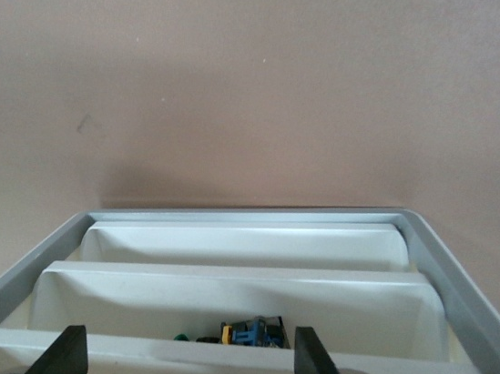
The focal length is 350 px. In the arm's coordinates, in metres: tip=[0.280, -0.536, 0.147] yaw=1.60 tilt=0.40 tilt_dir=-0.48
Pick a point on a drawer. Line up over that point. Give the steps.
Drawer: at (240, 279)
Spot straight below the gripper: (234, 216)
Gap right in the image ≈ 0.015 m
Gap up in the image ≈ -0.007 m
Image right, in the arm's axes = (cos(yaw), sin(yaw)) = (cos(1.60), sin(1.60)) = (-0.029, 1.000)
Image up, in the arm's axes = (-sin(yaw), cos(yaw)) = (-1.000, -0.029)
Move = gap right × image right + gap up × image up = 0.015 × (-0.029, 1.000) + (-0.007) × (-1.000, -0.029) = (0.007, 0.015) m
New position = tip + move = (0.280, -0.536) + (0.007, 0.015) = (0.287, -0.521) m
Length of the move = √(0.007² + 0.015²) = 0.017 m
Lined up already (within 0.02 m)? 0.017 < 0.02, so yes
